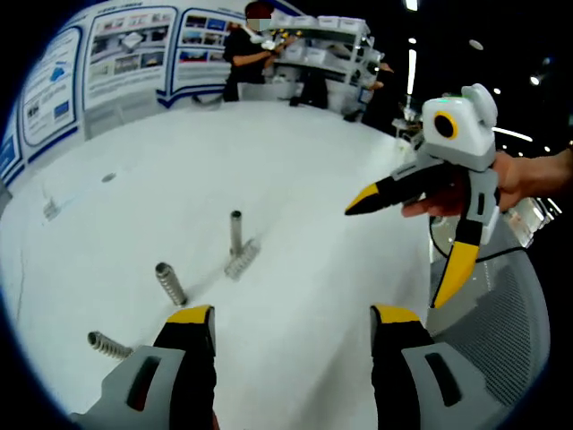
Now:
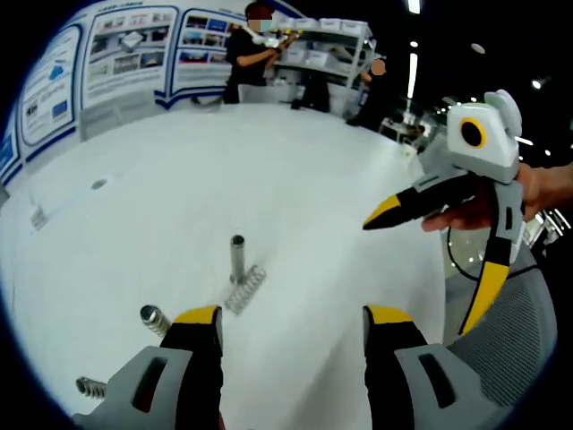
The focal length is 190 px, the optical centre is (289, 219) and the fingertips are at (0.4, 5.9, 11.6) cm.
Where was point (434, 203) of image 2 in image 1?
[412, 191]
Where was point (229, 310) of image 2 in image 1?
[228, 277]
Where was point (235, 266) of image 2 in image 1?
[234, 239]
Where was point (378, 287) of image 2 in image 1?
[371, 271]
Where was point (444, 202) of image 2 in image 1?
[422, 190]
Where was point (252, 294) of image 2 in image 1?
[249, 263]
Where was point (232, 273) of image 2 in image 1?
[231, 247]
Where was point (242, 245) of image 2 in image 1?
[239, 219]
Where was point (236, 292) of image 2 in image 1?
[235, 262]
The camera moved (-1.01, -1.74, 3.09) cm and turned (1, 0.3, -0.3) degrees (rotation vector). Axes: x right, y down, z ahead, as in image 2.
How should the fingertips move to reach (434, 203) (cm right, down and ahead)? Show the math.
In image 1: (412, 191)
Lens distortion: too large to triangulate
Depth ≈ 15.0 cm
Right of the camera ≈ 14.6 cm
Down from the camera ≈ -1.5 cm
From the fingertips = (right, down, depth) - fingertips = (14.6, -1.5, 15.0) - (0.4, 5.9, 11.6) = (14.2, -7.4, 3.4) cm
If I closed now, would that point be between the fingertips? no
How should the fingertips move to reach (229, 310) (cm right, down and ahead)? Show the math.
In image 1: (228, 277)
Lens distortion: too large to triangulate
Depth ≈ 14.9 cm
Right of the camera ≈ -5.3 cm
Down from the camera ≈ 8.1 cm
From the fingertips = (right, down, depth) - fingertips = (-5.3, 8.1, 14.9) - (0.4, 5.9, 11.6) = (-5.7, 2.2, 3.3) cm
If I closed now, would that point be between the fingertips? no
